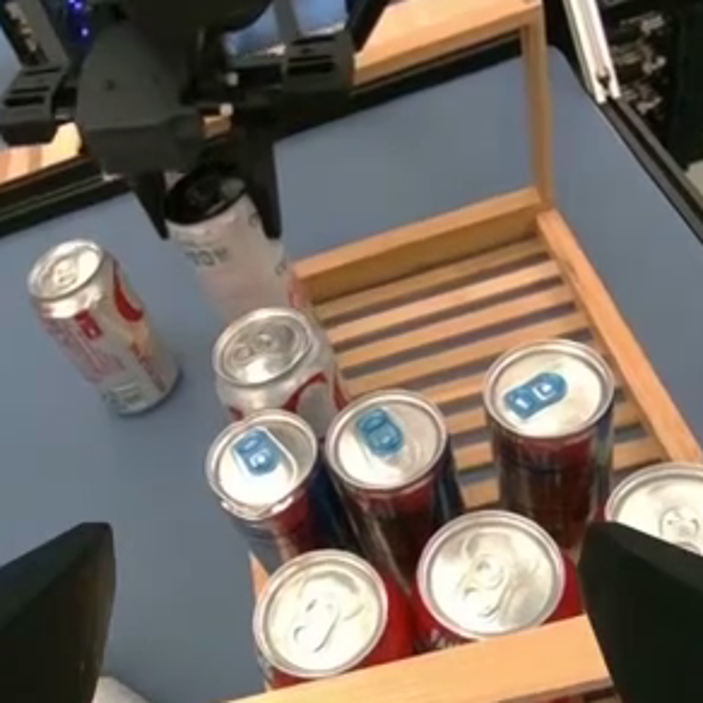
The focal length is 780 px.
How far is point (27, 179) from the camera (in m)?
0.88
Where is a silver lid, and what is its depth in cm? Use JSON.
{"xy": [318, 622], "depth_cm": 30.1}
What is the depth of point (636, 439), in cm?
45.5
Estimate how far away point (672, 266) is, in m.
0.53
